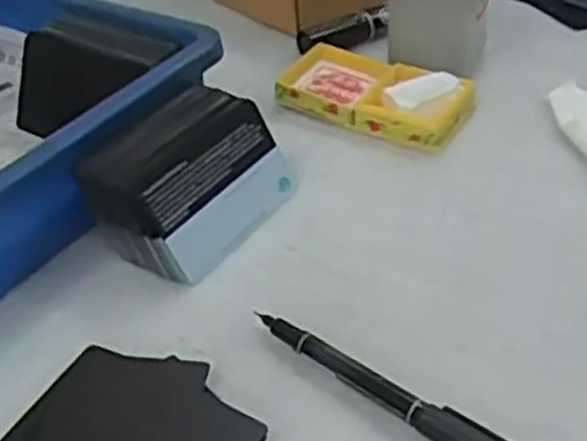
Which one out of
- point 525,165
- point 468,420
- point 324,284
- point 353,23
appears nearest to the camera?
point 468,420

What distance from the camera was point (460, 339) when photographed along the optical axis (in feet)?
1.167

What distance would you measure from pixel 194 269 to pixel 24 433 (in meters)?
0.104

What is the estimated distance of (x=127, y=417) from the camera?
1.096 feet

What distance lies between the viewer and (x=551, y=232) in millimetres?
399

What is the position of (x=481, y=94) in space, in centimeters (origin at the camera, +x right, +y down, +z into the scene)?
(11.2, -7.6, 49.5)

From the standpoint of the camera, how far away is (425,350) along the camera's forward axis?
0.351 m

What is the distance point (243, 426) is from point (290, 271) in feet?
0.300

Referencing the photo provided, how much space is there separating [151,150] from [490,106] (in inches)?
8.03

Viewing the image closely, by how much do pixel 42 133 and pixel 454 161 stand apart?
23.2 cm

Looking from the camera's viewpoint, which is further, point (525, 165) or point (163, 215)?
point (525, 165)

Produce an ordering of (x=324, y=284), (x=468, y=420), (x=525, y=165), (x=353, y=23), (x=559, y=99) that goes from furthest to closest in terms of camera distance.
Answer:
(x=353, y=23) → (x=559, y=99) → (x=525, y=165) → (x=324, y=284) → (x=468, y=420)

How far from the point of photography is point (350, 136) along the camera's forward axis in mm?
476

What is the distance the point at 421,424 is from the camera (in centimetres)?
31.8

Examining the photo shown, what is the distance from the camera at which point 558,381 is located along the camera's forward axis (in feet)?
1.104

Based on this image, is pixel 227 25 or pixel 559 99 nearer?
pixel 559 99

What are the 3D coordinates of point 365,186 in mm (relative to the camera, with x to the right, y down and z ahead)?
(38, -18, 442)

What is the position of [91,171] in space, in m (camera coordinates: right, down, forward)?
(-0.088, -0.022, 0.378)

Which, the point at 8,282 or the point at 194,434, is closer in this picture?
the point at 194,434

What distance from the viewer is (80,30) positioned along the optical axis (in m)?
0.473

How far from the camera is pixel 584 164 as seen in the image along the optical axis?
16.99 inches

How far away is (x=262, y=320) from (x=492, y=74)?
24.4 centimetres

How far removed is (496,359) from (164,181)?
0.166 meters
